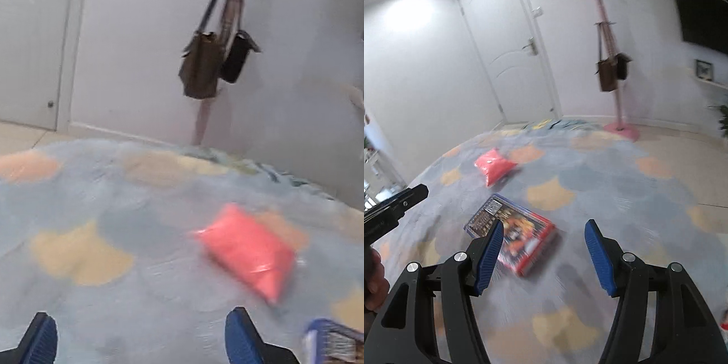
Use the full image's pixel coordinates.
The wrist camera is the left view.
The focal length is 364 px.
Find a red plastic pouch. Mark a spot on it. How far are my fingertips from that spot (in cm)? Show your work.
Where the fingertips would meet: at (141, 323), depth ≈ 13.1 cm
Red plastic pouch: at (252, 254), depth ≈ 21.3 cm
Forward = object depth - fingertip depth = 21.3 - 13.1 = 8.2 cm
Right of the fingertips ≈ 6.7 cm
Down from the fingertips ≈ -1.9 cm
Total distance = sqrt(forward^2 + right^2 + down^2) = sqrt(8.2^2 + 6.7^2 + (-1.9)^2) = 10.8 cm
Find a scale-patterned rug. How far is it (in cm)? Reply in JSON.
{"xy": [84, 251], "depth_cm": 21.5}
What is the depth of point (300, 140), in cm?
168.3
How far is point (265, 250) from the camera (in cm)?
21.6
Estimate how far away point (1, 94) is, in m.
1.802
